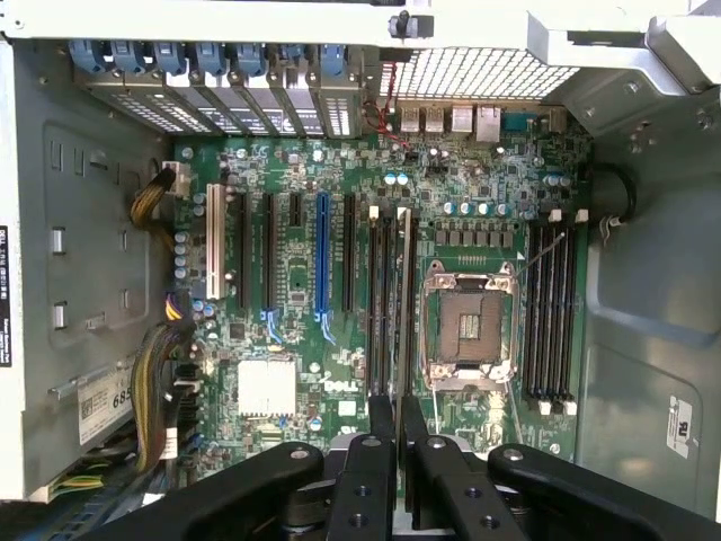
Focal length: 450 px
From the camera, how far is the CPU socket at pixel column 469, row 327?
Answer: About 34.7 cm from the camera.
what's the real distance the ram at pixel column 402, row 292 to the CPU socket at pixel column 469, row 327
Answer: ~5.9 cm
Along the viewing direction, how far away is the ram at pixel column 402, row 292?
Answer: It's 34.4 cm away.
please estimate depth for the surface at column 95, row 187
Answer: Around 25.2 cm.
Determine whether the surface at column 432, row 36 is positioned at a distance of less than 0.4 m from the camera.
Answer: Yes.
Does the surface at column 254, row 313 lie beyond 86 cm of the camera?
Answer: No.
